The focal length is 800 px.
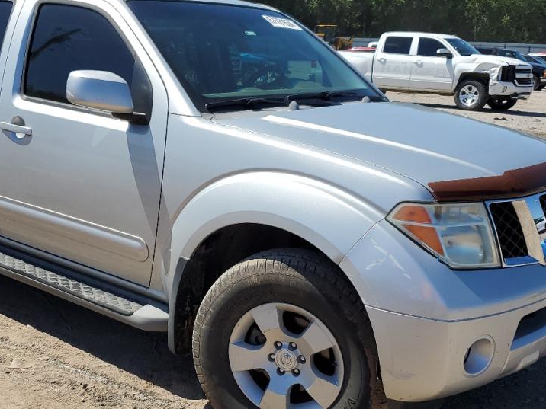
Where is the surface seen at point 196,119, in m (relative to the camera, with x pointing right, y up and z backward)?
(-0.35, 0.39, -3.65)

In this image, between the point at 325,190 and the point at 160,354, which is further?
the point at 160,354

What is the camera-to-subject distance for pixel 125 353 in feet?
14.7

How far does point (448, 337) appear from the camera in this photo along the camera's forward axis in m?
2.96

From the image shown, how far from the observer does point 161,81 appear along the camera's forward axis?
379 centimetres

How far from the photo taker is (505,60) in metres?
21.5

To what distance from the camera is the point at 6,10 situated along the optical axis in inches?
179

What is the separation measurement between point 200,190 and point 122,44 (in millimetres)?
956

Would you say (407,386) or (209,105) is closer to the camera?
(407,386)

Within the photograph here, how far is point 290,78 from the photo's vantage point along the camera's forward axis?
4.38m

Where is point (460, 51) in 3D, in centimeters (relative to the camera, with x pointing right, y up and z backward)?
(509, 417, -2217)

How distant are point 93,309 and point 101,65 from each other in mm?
1248

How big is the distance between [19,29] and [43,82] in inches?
15.7

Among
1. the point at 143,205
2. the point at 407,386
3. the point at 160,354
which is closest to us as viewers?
the point at 407,386

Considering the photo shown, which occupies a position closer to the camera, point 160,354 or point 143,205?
point 143,205

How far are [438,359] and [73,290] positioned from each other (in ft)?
6.35

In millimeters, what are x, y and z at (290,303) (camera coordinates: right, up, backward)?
(72, -404, -3262)

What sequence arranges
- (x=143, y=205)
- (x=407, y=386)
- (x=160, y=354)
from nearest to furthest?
1. (x=407, y=386)
2. (x=143, y=205)
3. (x=160, y=354)

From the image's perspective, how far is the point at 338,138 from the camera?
3424 mm

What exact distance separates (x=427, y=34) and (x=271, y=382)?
19974 millimetres

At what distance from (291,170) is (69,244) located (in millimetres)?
1470

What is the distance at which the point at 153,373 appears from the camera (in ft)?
13.9

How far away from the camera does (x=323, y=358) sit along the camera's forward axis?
337 centimetres
